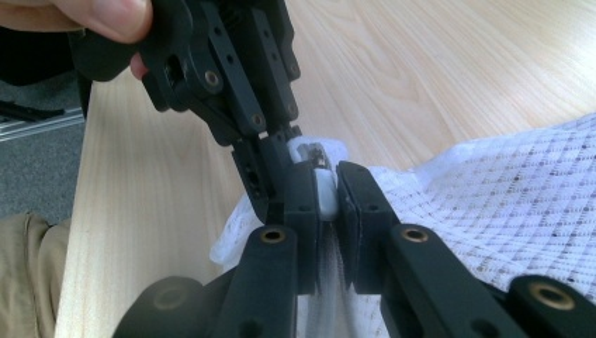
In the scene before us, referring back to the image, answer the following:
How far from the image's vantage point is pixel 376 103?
0.239 m

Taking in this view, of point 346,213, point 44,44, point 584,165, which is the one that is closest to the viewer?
point 346,213

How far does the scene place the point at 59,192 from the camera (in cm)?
96.2

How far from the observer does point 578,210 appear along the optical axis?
15.4 cm

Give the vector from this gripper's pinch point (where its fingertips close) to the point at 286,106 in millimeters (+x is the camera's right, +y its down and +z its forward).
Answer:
(-14, -34, 21)

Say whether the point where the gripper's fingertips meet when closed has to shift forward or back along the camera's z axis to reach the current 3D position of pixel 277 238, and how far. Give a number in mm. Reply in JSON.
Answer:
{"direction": "back", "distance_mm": 42}

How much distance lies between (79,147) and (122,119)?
1036mm

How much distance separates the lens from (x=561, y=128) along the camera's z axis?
6.88 inches

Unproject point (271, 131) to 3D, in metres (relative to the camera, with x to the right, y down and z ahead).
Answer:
(-0.011, -0.016, 0.135)

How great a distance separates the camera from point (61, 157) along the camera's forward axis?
1040 mm

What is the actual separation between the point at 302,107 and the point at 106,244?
161 millimetres

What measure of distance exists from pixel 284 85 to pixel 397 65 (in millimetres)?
168

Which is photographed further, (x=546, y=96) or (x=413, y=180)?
(x=546, y=96)

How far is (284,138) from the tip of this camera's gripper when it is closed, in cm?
3.3

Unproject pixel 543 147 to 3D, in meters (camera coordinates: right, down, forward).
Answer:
(0.136, -0.012, 0.168)

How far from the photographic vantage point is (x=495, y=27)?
0.962 feet

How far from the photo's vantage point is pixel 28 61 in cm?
91.3

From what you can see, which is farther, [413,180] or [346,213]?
[413,180]

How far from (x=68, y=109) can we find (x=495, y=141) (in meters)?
1.418

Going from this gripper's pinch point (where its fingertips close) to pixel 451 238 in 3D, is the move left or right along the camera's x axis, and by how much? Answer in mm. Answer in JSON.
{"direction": "right", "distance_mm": 72}

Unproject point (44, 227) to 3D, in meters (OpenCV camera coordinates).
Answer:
(-0.233, 0.054, 0.279)

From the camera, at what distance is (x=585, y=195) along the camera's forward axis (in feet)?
0.509

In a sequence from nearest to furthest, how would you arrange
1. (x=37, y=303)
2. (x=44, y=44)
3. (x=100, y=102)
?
(x=37, y=303), (x=100, y=102), (x=44, y=44)

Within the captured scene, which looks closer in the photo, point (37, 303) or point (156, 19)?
point (156, 19)

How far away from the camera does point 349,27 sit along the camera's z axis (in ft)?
0.990

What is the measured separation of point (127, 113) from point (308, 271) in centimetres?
22.9

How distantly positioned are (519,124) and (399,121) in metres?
0.087
